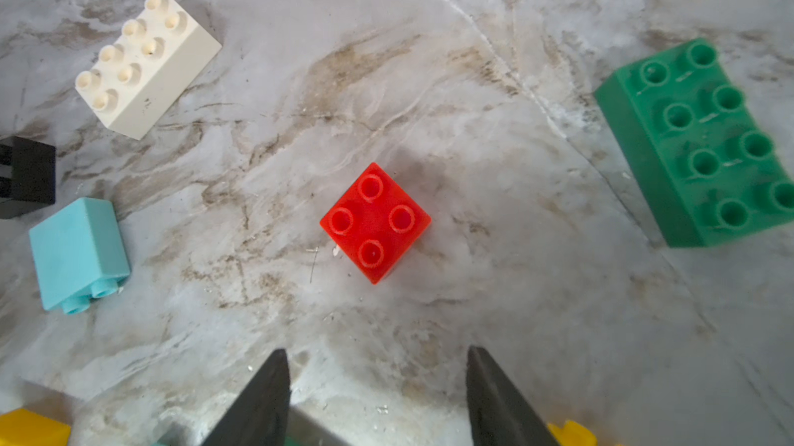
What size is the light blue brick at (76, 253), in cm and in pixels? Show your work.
Physical size ≈ 4.2 cm
Edges: (64, 208), (90, 300)
Apparent size = √((90 − 64)² + (300 − 208)²) = 96 px
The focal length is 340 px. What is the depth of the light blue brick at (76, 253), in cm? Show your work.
Depth = focal length × physical size ÷ apparent size = 340 × 4.2 ÷ 96 = 14.9 cm
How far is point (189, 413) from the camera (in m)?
0.14
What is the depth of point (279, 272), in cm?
15.0
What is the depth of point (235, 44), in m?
0.18
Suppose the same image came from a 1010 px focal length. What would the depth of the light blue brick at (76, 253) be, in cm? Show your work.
Depth = focal length × physical size ÷ apparent size = 1010 × 4.2 ÷ 96 = 44.2 cm
